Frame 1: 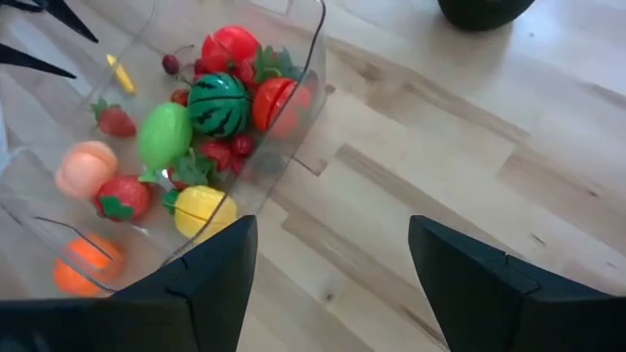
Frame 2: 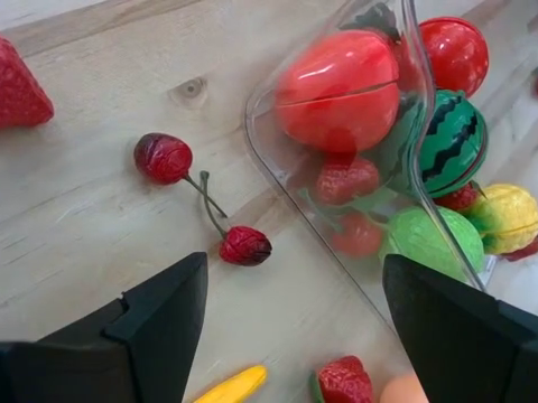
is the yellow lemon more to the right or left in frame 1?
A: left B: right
A

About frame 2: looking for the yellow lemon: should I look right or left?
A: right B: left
A

